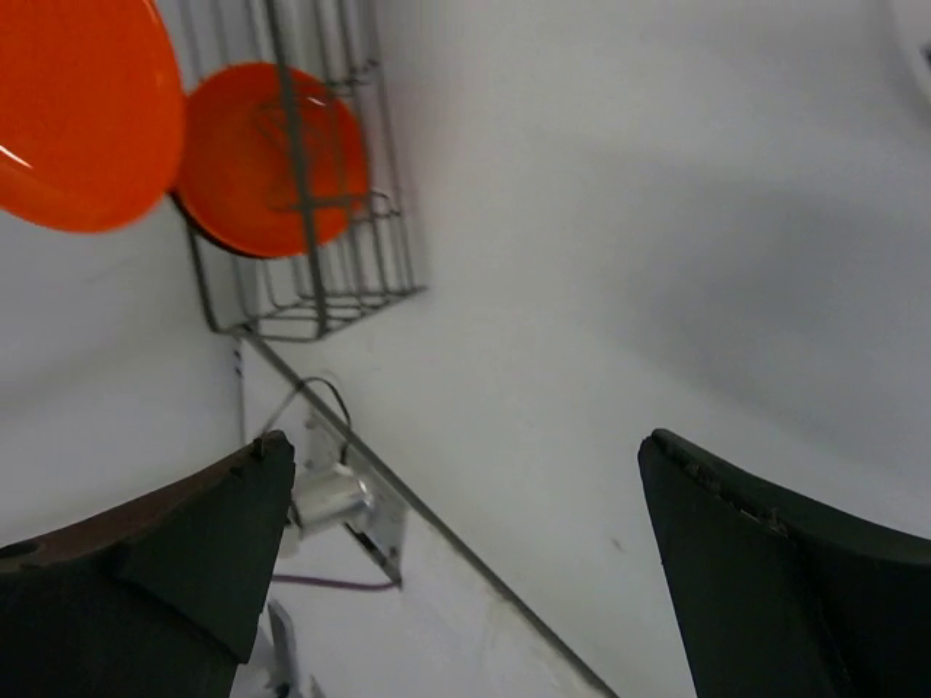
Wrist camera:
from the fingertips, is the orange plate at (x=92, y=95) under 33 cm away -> yep
